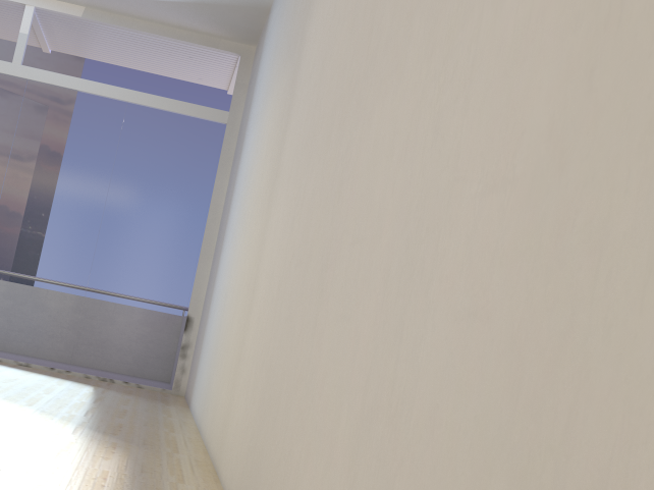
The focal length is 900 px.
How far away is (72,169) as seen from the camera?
8.75 m

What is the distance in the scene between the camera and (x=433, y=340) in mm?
1485

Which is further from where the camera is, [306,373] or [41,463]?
[41,463]

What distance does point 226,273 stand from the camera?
21.4 feet

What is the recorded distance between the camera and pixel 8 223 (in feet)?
28.2

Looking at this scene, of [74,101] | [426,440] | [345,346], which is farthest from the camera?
[74,101]

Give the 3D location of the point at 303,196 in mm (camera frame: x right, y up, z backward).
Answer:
(-91, 183, -3379)

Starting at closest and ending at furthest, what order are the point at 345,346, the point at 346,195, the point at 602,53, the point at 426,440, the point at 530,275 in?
the point at 602,53
the point at 530,275
the point at 426,440
the point at 345,346
the point at 346,195

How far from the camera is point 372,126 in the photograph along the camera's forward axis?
92.8 inches

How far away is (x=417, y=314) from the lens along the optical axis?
161cm

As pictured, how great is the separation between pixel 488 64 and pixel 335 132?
1.45m

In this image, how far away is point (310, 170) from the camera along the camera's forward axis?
333 centimetres

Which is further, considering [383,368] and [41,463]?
[41,463]

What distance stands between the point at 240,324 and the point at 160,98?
15.7 ft

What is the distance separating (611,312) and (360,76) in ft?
6.10

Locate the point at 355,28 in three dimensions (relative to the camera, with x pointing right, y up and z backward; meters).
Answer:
(0.09, 0.72, -2.99)

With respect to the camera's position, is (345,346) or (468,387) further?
(345,346)

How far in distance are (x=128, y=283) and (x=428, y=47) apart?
23.6ft

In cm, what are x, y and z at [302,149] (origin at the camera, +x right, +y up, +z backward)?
(-10, 39, -370)

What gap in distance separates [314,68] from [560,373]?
3.00m

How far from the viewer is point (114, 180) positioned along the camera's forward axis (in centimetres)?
881

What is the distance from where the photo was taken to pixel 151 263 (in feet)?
28.9

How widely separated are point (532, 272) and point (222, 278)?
5.79 m
